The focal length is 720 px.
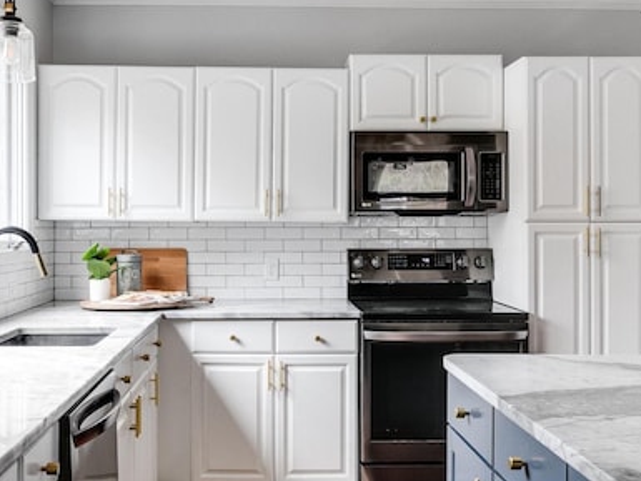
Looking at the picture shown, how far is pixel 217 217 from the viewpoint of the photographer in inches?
141

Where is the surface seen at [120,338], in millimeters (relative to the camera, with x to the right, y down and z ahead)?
(-728, 357, 2590)

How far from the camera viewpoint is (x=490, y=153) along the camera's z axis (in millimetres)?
3646

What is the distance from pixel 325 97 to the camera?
11.8ft

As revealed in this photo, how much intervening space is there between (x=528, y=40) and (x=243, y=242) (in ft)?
6.35

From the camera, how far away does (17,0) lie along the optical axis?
10.7 ft

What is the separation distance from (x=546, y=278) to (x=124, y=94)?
7.38 ft

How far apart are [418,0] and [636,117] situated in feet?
4.20

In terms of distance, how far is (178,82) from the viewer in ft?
11.6

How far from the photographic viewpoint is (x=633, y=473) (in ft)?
3.86

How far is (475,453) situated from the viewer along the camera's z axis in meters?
1.95

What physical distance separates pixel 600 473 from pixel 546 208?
2462mm

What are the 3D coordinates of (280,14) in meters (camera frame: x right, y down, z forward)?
(-0.22, -1.25, 3.93)

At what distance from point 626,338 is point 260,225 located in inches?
75.3

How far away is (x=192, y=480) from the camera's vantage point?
11.0ft

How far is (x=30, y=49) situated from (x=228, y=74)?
159cm

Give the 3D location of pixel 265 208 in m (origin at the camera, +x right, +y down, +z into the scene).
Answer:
(-0.28, -0.16, 3.59)

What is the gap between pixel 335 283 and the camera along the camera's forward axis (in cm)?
396
